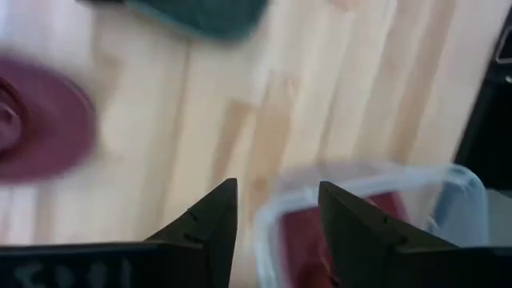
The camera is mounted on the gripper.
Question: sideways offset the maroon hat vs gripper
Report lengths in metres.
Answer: left: 0.27 m

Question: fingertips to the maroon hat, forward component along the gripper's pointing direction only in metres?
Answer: 0.22 m

